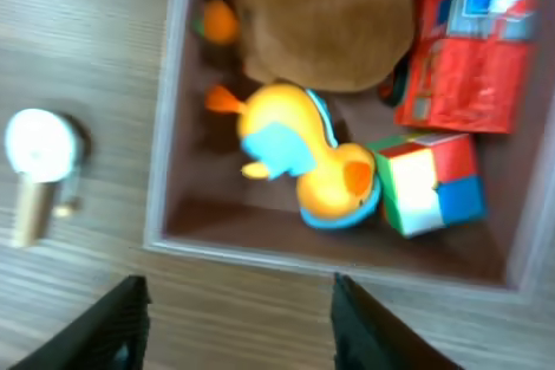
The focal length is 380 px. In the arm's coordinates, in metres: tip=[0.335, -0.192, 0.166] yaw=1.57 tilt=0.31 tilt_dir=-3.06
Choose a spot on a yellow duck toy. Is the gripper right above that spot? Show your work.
Yellow duck toy: at (307, 157)
Where the gripper would land: (247, 168)
Offset right in the image: about 0.035 m
Offset up in the image: about 0.015 m
Image right, in the arm's axes = (cos(yaw), sin(yaw)) = (cos(1.57), sin(1.57)) = (0.001, 1.000)
Image up, in the arm's axes = (-sin(yaw), cos(yaw)) = (-1.000, 0.001)
Move = offset right * image right + offset up * image up = 0.035 * (0.001, 1.000) + 0.015 * (-1.000, 0.001) = (-0.015, 0.035) m
Goal = tip + move = (0.335, -0.192) + (-0.015, 0.035) = (0.320, -0.157) m
Length of the move = sqrt((-0.015)^2 + 0.035^2) = 0.038 m
Lined up (within 0.02 m)? 0.038 >= 0.02, so no
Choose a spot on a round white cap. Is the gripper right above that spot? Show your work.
Round white cap: at (41, 169)
Where the gripper would land: (247, 168)
Offset right in the image: about -0.143 m
Offset up in the image: about -0.002 m
Image right, in the arm's axes = (cos(yaw), sin(yaw)) = (cos(1.57), sin(1.57)) = (0.001, 1.000)
Image up, in the arm's axes = (-sin(yaw), cos(yaw)) = (-1.000, 0.001)
Move = offset right * image right + offset up * image up = -0.143 * (0.001, 1.000) + (-0.002) * (-1.000, 0.001) = (0.002, -0.143) m
Goal = tip + move = (0.335, -0.192) + (0.002, -0.143) = (0.337, -0.335) m
Length of the move = sqrt(0.002^2 + (-0.143)^2) = 0.143 m
Lined up (within 0.02 m)? 0.143 >= 0.02, so no
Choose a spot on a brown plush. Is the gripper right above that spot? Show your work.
Brown plush: at (330, 10)
Where the gripper would land: (247, 168)
Offset right in the image: about 0.038 m
Offset up in the image: about 0.090 m
Image right, in the arm's axes = (cos(yaw), sin(yaw)) = (cos(1.57), sin(1.57)) = (0.001, 1.000)
Image up, in the arm's axes = (-sin(yaw), cos(yaw)) = (-1.000, 0.001)
Move = offset right * image right + offset up * image up = 0.038 * (0.001, 1.000) + 0.090 * (-1.000, 0.001) = (-0.090, 0.038) m
Goal = tip + move = (0.335, -0.192) + (-0.090, 0.038) = (0.245, -0.154) m
Length of the move = sqrt((-0.090)^2 + 0.038^2) = 0.098 m
Lined up (within 0.02 m)? 0.098 >= 0.02, so no
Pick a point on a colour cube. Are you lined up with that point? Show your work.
Colour cube: at (431, 185)
Where the gripper would land: (247, 168)
Offset right in the image: about 0.107 m
Offset up in the image: about 0.001 m
Image right, in the arm's axes = (cos(yaw), sin(yaw)) = (cos(1.57), sin(1.57)) = (0.001, 1.000)
Image up, in the arm's axes = (-sin(yaw), cos(yaw)) = (-1.000, 0.001)
Move = offset right * image right + offset up * image up = 0.107 * (0.001, 1.000) + 0.001 * (-1.000, 0.001) = (-0.001, 0.107) m
Goal = tip + move = (0.335, -0.192) + (-0.001, 0.107) = (0.334, -0.085) m
Length of the move = sqrt((-0.001)^2 + 0.107^2) = 0.107 m
Lined up (within 0.02 m)? 0.107 >= 0.02, so no
